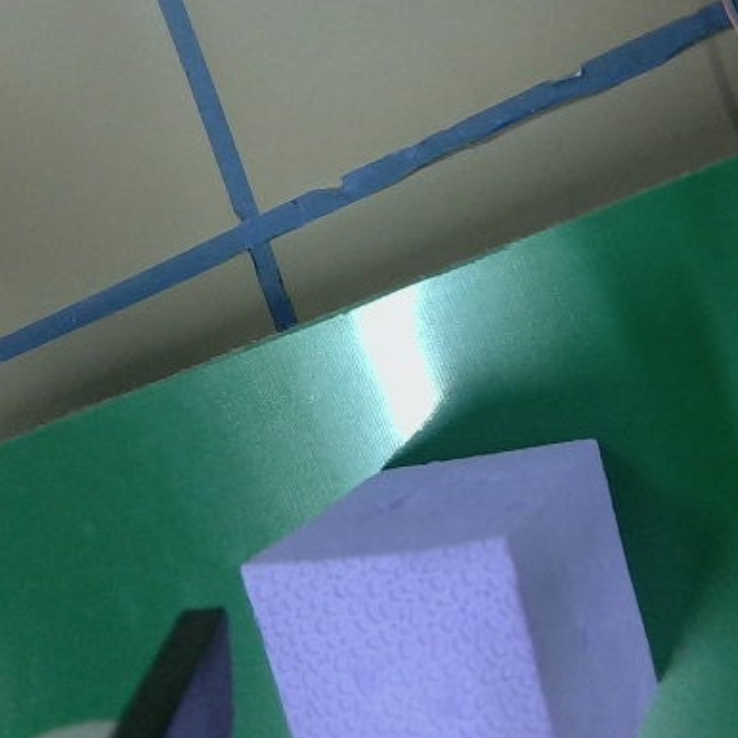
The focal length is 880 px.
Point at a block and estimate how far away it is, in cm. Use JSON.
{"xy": [455, 628], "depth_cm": 16.2}
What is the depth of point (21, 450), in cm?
29.6
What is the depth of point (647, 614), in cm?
20.9
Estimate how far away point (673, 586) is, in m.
0.206
